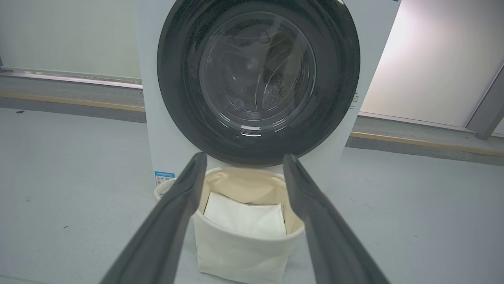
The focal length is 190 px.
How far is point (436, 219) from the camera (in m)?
0.785
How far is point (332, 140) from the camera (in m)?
0.582
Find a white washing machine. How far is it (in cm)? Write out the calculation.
Pixel: (258, 65)
Edge pixels: (144, 95), (364, 95)
Size in the image = 364 - 144 = 220 px
Real size: about 59.3 cm
Depth = focal length * real size / size in the image = 190 * 59.3 / 220 = 51.2 cm
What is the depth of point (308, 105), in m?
0.520
